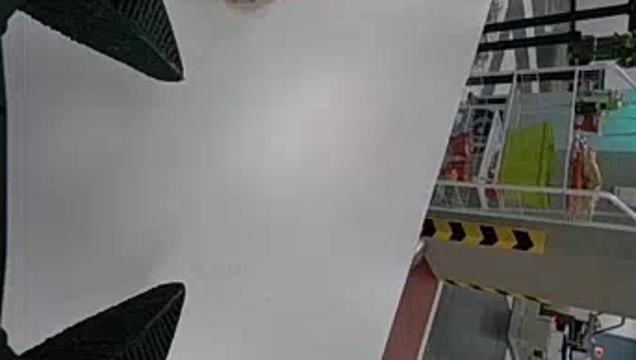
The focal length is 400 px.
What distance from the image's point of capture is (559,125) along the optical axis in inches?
73.21

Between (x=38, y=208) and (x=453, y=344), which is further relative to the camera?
(x=453, y=344)

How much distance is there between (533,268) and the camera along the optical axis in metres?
2.358

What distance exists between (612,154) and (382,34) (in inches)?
95.79

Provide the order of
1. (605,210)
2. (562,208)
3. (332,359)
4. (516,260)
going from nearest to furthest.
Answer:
(332,359) → (562,208) → (605,210) → (516,260)

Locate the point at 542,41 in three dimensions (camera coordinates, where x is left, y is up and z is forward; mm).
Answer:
(-1371, 843, 2358)

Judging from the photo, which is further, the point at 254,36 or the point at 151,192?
the point at 254,36

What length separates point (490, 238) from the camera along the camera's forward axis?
2.305m

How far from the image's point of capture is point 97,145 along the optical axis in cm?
23.1

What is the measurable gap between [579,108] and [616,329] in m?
9.477

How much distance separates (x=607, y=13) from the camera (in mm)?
1935

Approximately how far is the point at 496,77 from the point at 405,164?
1.956 metres

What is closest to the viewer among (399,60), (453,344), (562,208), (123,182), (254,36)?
(123,182)

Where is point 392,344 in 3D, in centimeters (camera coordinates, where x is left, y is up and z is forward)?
(-49.1, -108.0, 261.2)

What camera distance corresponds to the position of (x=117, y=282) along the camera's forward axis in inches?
9.64

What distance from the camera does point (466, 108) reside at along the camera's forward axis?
2334 millimetres

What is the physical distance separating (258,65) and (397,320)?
8.525 feet

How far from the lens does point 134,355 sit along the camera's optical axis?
0.489ft

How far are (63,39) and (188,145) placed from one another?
3.59 inches

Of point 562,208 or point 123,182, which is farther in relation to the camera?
point 562,208

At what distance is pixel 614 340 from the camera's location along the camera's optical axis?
864.2 centimetres

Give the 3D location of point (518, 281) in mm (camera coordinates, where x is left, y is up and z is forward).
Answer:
(-1325, -669, 2567)

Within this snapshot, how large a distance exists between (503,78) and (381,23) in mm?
2024
